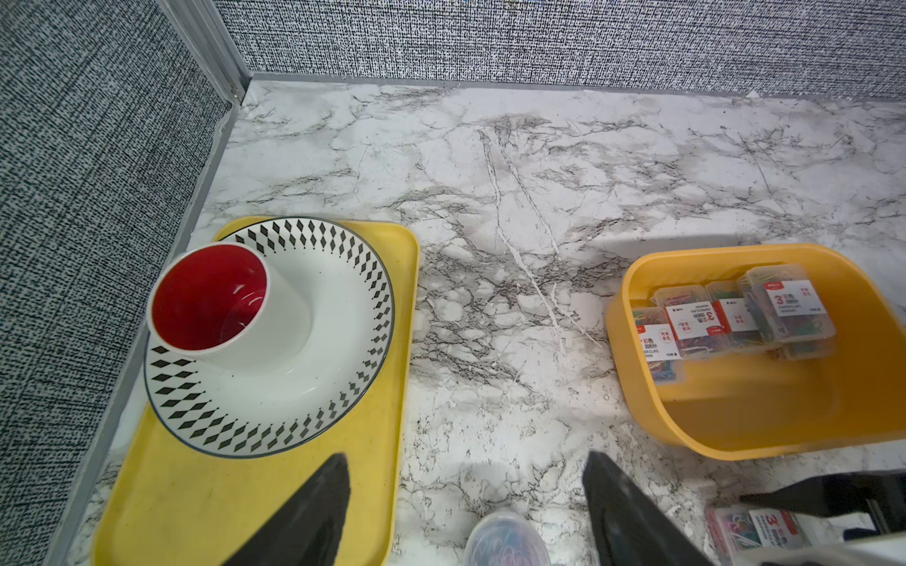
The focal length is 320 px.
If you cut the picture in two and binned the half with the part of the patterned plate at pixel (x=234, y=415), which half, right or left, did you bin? left
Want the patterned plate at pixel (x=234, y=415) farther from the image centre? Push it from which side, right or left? right
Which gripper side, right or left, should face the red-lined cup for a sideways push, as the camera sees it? left
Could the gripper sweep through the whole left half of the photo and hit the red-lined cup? yes
